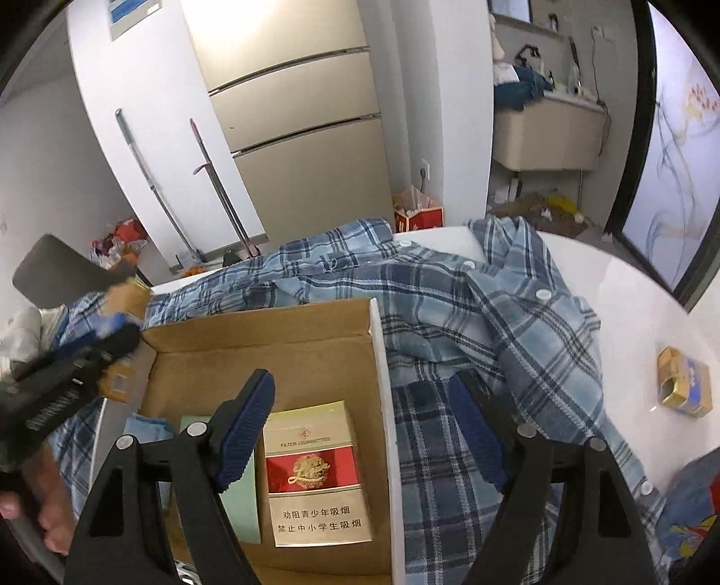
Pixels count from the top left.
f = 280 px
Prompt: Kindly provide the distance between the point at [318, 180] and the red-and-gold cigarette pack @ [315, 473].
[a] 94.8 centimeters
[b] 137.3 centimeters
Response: [a] 94.8 centimeters

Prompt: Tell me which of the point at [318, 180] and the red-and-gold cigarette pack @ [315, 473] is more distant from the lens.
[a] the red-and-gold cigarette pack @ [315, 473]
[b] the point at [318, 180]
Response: [b] the point at [318, 180]

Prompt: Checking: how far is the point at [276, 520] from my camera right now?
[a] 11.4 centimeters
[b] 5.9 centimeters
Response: [a] 11.4 centimeters

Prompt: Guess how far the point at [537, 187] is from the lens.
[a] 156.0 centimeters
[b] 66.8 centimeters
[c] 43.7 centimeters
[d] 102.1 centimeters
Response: [a] 156.0 centimeters

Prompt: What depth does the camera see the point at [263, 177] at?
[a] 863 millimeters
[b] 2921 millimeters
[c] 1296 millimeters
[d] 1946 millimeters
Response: [a] 863 millimeters

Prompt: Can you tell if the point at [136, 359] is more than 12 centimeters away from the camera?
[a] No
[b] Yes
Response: [b] Yes

